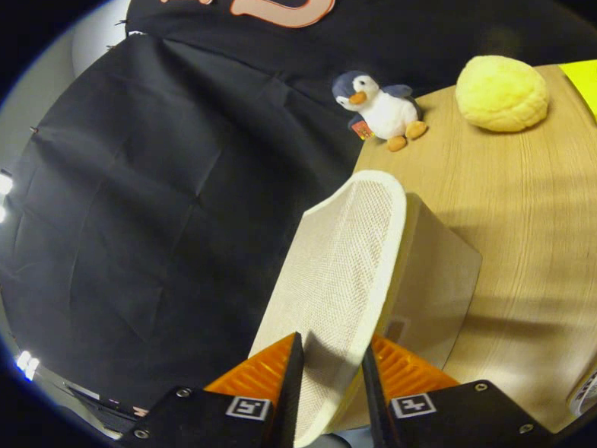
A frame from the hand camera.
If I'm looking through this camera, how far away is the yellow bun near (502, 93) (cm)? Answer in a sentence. It's 22.1 cm away.
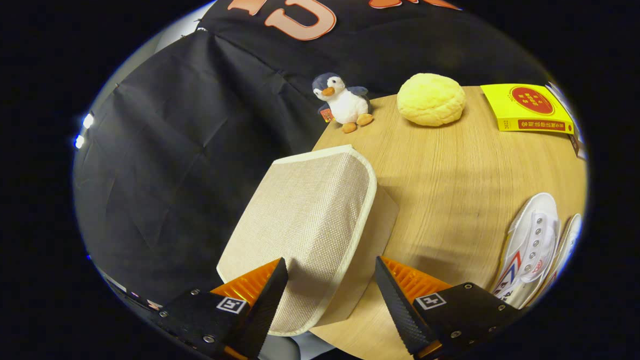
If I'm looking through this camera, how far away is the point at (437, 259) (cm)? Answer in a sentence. It's 20.7 cm away.
